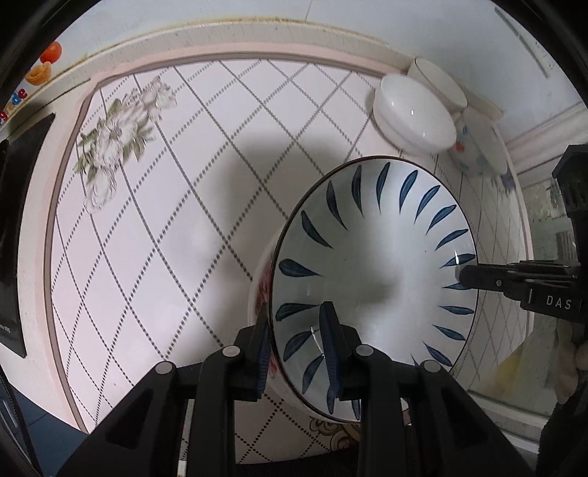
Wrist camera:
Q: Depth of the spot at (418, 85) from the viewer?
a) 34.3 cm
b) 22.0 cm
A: b
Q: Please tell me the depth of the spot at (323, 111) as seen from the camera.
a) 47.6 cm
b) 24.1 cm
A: b
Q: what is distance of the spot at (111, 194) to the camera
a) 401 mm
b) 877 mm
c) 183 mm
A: c
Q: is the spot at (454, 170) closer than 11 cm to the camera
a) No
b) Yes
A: a
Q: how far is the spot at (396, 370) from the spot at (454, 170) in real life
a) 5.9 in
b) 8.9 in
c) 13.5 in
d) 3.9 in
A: c
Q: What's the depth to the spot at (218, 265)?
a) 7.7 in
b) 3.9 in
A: a
